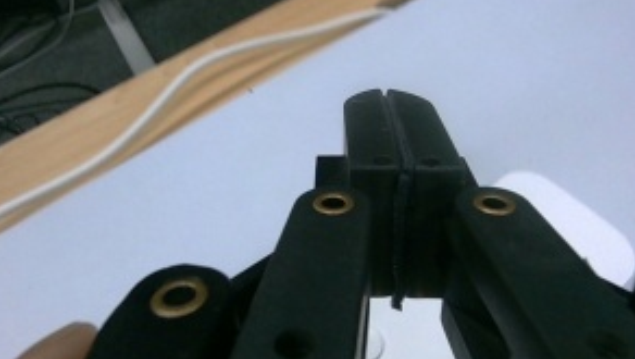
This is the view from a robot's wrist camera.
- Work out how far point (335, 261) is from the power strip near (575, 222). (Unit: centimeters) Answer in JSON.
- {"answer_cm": 17.6}
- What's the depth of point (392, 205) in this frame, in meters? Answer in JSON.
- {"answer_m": 0.081}
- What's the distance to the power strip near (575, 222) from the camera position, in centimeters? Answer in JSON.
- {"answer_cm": 20.0}
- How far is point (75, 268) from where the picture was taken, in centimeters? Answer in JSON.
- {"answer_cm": 26.4}
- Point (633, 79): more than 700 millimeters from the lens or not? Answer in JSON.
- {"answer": false}
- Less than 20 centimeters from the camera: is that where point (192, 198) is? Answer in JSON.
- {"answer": false}
